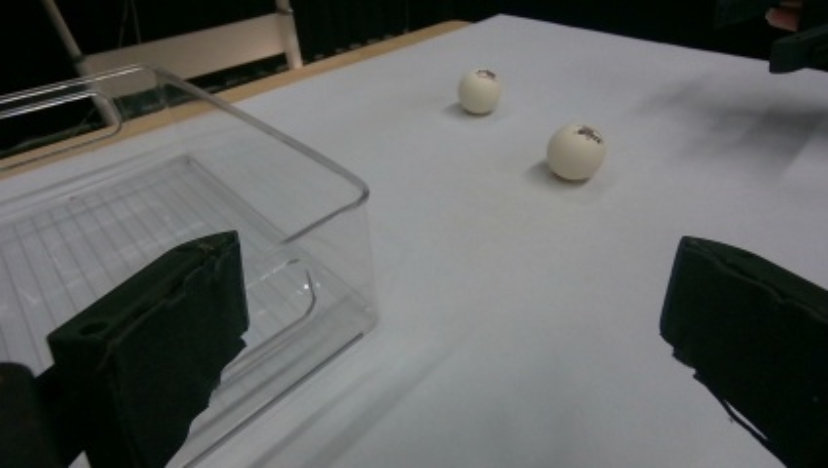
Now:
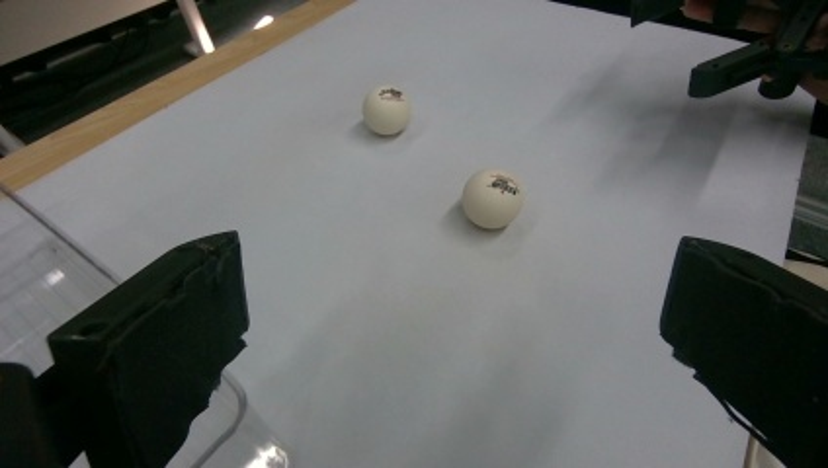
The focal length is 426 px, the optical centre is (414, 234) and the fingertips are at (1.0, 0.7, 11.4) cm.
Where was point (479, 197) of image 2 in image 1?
[564, 145]
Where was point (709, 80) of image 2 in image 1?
[791, 52]
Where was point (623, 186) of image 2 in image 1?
[703, 162]
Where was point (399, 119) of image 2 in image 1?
[491, 98]
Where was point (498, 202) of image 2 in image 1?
[582, 148]
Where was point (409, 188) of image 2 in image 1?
[495, 149]
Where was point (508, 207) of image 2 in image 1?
[592, 155]
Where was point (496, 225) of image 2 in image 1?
[579, 176]
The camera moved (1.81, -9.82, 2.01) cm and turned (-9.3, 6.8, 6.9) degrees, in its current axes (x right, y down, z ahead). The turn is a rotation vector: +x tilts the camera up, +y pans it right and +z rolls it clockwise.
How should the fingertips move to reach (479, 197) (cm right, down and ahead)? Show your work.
Same point in image 1: (564, 145)
Lens distortion: small
Without the rotation = (564, 145) rotated by (9.3, -6.8, -6.9) degrees = (499, 59)
Shift in y = 59 - 197 = -138 px
Pixels from centre = 59 - 234 = -175 px
Depth = (focal length * move down - pixels from centre * move ahead) / shift = (426 * (-9.82) - (-175) * 2.01) / (-138) = (-4183.32 - (-351.75)) / (-138) = -3831.57 / (-138) = 27.8 cm
Right of the camera = (x - centre x) * depth / focal length = (479 - 414) * 27.8 / 426 = 4.2 cm
Down from the camera = (y - centre y) * depth / focal length = (197 - 234) * 27.8 / 426 = -2.4 cm
Offset = (right, down, depth) - fingertips = (4.2, -2.4, 27.8) - (1.0, 0.7, 11.4) = (3.2, -3.1, 16.4) cm
Between the fingers? no
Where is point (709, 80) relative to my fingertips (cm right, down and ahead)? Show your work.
Same point in image 1: (791, 52)
Lens distortion: small
Without the rotation = (791, 52) rotated by (9.3, -6.8, -6.9) degrees = (710, -57)
Shift in y = -57 - 80 = -137 px
Pixels from centre = -57 - 234 = -291 px
Depth = (focal length * move down - pixels from centre * move ahead) / shift = (426 * (-9.82) - (-291) * 2.01) / (-137) = (-4183.32 - (-584.91)) / (-137) = -3598.41 / (-137) = 26.3 cm
Right of the camera ~ 18.5 cm
Down from the camera ~ -9.6 cm
Offset = (right, down, depth) - fingertips = (18.5, -9.6, 26.3) - (1.0, 0.7, 11.4) = (17.5, -10.3, 14.9) cm
Between the fingers? no
